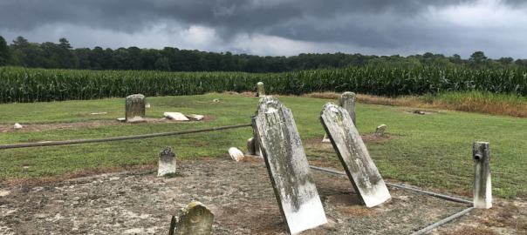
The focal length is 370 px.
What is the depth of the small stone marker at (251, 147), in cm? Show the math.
Edges: (249, 137), (251, 155)
Real size across the line of sight: about 33.1 cm
Apparent size = sqrt((251 - 249)^2 + (155 - 137)^2) = 18 px
Distance = focal length * real size / apparent size = 370 * 33.1 / 18 = 680.4 cm
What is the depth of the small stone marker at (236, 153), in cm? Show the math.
Edges: (229, 148), (242, 159)
Real size across the line of sight: about 31.1 cm
Apparent size = sqrt((242 - 229)^2 + (159 - 148)^2) = 17 px
Distance = focal length * real size / apparent size = 370 * 31.1 / 17 = 676.9 cm
